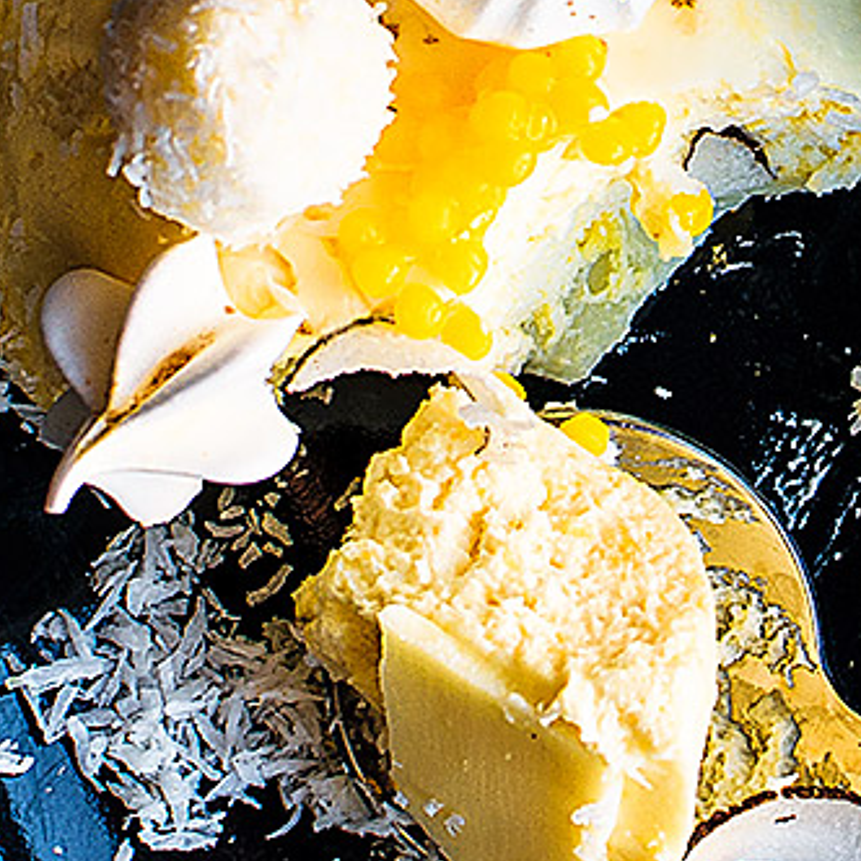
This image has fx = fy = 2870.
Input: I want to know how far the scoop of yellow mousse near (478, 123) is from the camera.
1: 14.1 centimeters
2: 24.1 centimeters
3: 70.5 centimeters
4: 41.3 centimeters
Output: 2
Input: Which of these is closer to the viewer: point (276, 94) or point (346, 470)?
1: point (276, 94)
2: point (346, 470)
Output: 1
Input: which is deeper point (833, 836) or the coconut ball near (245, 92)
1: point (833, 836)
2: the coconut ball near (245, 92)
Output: 1
